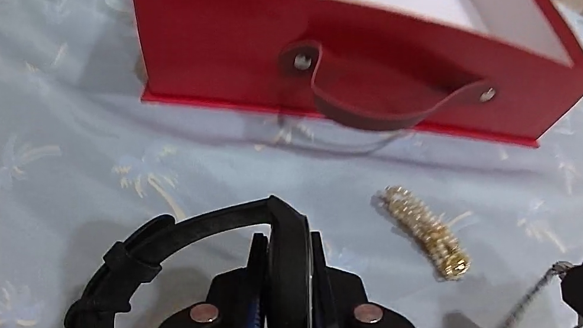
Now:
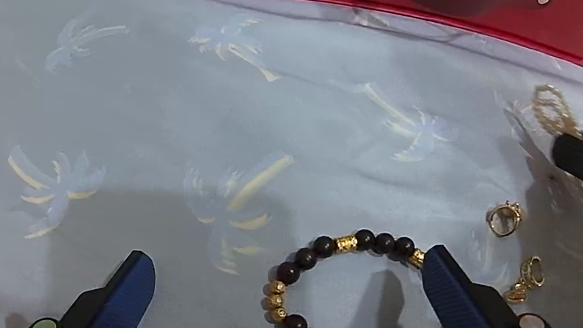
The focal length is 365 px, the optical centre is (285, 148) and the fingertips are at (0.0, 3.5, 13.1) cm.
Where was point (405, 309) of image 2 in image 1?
out of view
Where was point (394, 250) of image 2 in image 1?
out of view
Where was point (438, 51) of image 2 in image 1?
[360, 168]
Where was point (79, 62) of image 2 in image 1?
[18, 187]
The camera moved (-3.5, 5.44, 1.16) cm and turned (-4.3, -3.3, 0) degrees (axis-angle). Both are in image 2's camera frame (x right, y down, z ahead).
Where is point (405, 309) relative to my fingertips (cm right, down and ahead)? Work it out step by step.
Same point in image 1: out of view, so can't triangulate
Depth by eye ≈ 11.8 cm
Right of the camera ≈ 4.3 cm
Down from the camera ≈ 5.8 cm
From the fingertips = (right, down, depth) - fingertips = (4.3, 5.8, 11.8) - (0.0, 3.5, 13.1) = (4.3, 2.3, -1.3) cm
Between the fingers? no
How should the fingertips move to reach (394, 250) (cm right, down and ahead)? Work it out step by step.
Same point in image 1: out of view, so can't triangulate
Depth by eye ≈ 12.9 cm
Right of the camera ≈ 4.1 cm
Down from the camera ≈ 3.8 cm
From the fingertips = (right, down, depth) - fingertips = (4.1, 3.8, 12.9) - (0.0, 3.5, 13.1) = (4.1, 0.3, -0.2) cm
Between the fingers? maybe
